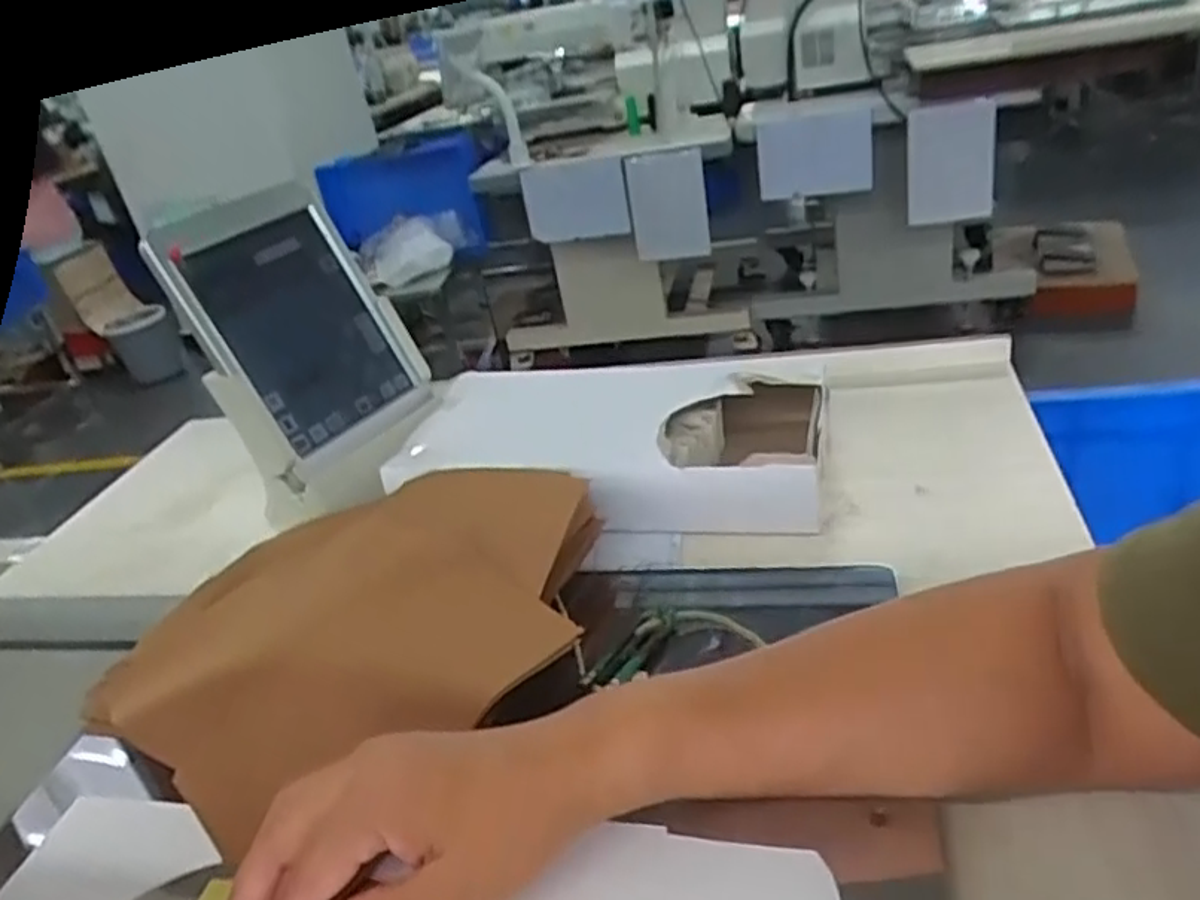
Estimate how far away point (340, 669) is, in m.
0.456
